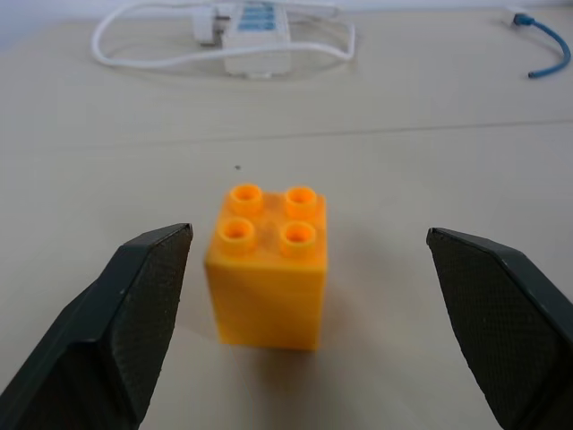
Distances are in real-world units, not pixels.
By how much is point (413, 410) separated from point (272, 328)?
4.7 centimetres

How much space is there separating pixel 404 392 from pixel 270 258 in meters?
0.057

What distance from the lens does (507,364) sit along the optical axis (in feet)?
0.219

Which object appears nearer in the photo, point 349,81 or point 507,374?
point 507,374

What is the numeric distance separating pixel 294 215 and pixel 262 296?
27 mm

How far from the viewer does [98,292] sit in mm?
63

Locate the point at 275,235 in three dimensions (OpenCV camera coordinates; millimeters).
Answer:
(-3, 6, 107)

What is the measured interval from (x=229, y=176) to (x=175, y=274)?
0.376ft

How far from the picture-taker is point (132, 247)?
0.075 m

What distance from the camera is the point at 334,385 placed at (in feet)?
0.361

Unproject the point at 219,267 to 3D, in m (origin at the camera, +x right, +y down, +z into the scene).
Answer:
(-0.019, 0.014, 0.099)

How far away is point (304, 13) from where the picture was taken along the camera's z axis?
1.455 feet

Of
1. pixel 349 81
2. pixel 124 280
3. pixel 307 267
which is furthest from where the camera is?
pixel 349 81

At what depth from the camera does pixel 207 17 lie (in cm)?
34.8

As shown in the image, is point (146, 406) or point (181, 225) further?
point (181, 225)

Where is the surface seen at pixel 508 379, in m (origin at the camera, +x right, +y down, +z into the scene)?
(0.042, 0.031, 0.066)

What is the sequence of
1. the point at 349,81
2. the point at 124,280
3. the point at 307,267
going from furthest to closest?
the point at 349,81 > the point at 307,267 > the point at 124,280

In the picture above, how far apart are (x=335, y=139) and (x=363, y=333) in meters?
0.145

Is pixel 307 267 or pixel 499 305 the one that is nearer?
pixel 499 305

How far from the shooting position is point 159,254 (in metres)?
0.078

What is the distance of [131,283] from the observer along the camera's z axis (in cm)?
6.4

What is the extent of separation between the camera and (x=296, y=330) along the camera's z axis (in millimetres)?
114
